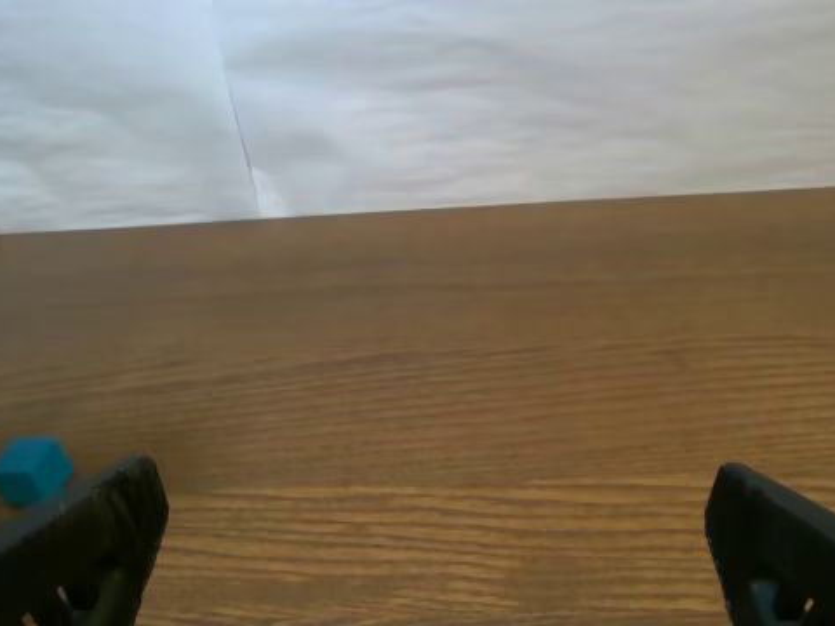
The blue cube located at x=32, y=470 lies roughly 0.311 m from the fingertips.
